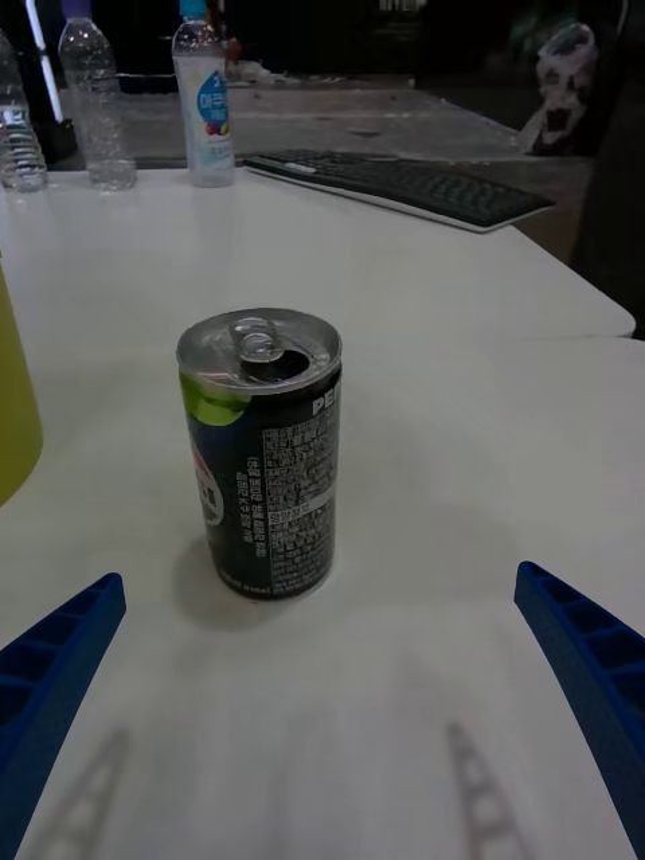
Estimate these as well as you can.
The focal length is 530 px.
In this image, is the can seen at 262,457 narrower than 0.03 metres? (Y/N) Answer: N
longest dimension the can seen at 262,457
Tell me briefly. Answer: Probably 0.111 metres.
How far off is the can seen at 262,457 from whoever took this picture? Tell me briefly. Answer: The camera is 0.164 metres from the can seen at 262,457.
